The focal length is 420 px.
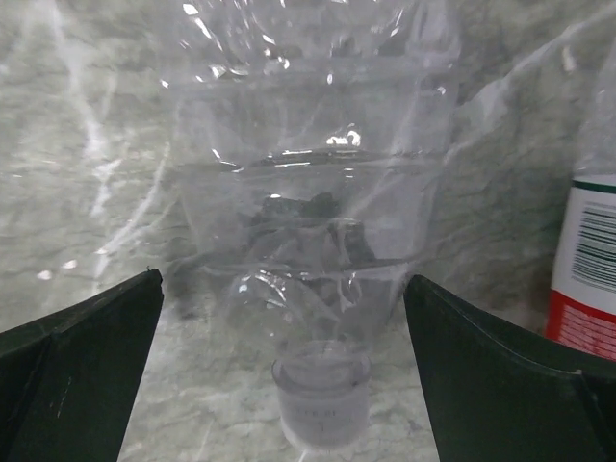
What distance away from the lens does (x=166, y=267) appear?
0.157 metres

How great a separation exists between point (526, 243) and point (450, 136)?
0.175 feet

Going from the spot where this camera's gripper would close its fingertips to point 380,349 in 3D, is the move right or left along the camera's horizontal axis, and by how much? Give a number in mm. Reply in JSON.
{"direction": "right", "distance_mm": 39}

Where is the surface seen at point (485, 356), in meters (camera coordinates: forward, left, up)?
(0.084, -0.035, -0.025)

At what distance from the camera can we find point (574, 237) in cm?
13.9

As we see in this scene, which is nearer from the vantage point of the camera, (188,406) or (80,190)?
(80,190)

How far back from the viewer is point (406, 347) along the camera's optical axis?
0.172 m

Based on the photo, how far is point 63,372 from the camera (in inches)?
3.44

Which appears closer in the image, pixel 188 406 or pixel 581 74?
pixel 581 74

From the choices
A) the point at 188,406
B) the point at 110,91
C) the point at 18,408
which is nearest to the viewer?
the point at 18,408

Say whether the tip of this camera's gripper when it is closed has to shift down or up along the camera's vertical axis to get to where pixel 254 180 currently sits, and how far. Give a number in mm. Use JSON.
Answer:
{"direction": "up", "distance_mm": 36}

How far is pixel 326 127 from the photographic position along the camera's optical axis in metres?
0.149

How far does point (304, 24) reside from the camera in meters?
0.141

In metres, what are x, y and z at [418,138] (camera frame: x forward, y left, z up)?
(0.152, -0.040, 0.034)

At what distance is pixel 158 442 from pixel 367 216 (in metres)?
0.129

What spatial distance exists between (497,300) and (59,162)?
0.573 ft

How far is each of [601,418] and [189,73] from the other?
14.1 centimetres

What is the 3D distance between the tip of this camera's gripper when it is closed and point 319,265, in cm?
1.9

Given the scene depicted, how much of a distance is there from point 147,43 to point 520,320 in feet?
0.577

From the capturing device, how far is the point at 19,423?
7.4cm

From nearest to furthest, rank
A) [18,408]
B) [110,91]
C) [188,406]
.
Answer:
[18,408], [110,91], [188,406]

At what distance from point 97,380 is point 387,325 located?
0.353 feet

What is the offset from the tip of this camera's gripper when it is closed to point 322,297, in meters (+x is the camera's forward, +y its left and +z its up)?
(0.014, -0.015, -0.008)

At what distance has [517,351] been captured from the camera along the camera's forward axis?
79mm

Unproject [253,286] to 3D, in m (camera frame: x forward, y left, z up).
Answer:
(0.161, 0.021, -0.021)

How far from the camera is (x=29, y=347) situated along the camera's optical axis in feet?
0.258
